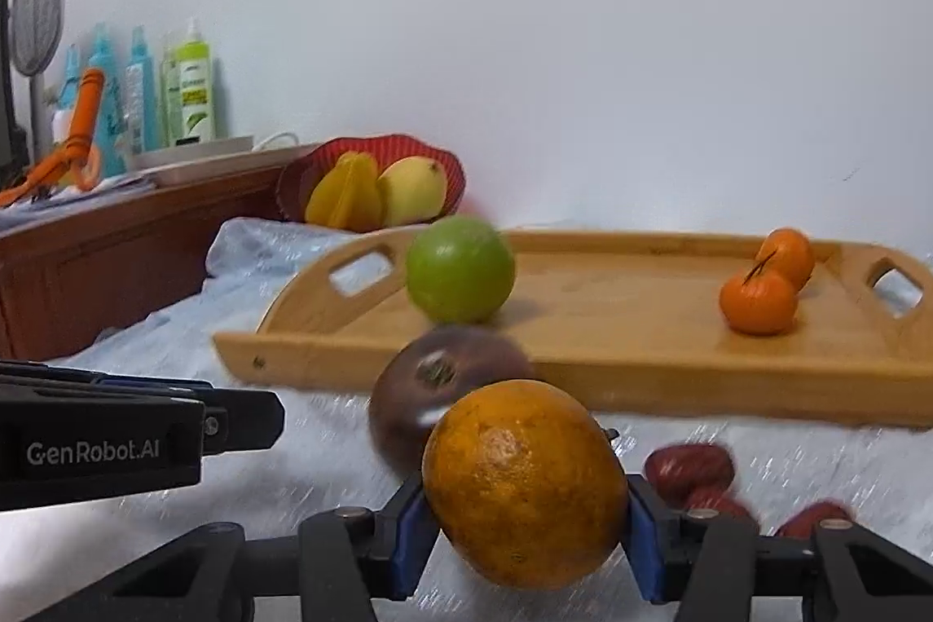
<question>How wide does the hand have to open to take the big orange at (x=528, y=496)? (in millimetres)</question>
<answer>~38 millimetres</answer>
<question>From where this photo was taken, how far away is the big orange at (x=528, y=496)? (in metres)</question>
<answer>~0.111 metres</answer>
